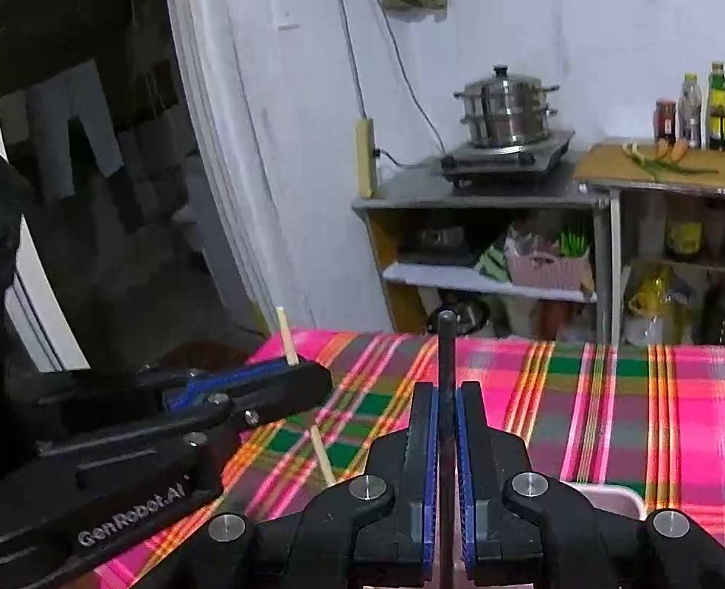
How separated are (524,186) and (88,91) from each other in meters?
2.415

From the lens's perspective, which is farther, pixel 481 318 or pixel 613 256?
pixel 481 318

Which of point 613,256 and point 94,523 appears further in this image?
point 613,256

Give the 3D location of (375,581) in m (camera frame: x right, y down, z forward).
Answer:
(0.000, 0.050, 0.068)

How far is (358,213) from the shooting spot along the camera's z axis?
1369 millimetres

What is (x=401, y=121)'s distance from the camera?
4.705ft

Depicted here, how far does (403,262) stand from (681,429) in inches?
46.21

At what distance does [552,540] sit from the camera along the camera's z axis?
0.063 m

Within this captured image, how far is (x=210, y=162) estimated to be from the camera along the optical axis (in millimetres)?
1186

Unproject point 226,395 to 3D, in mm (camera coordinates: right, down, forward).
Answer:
(-47, 34, 148)

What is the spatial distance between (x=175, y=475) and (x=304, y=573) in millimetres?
53

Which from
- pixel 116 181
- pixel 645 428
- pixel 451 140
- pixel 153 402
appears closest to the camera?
pixel 153 402

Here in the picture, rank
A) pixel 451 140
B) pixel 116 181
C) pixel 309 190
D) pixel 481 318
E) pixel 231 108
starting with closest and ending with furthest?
pixel 231 108 < pixel 309 190 < pixel 481 318 < pixel 451 140 < pixel 116 181

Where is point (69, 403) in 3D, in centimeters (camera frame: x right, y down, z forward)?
(-11.2, 4.0, 14.2)

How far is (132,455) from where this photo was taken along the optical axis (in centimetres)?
10.3

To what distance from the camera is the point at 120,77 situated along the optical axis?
2256mm

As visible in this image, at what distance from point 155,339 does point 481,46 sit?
2.205 metres

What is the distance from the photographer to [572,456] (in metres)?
0.354

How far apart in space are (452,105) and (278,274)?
857mm

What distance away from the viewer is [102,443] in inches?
4.17

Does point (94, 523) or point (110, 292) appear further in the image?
point (110, 292)

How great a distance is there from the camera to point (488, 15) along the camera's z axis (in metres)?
1.250

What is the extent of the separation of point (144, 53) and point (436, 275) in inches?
93.64
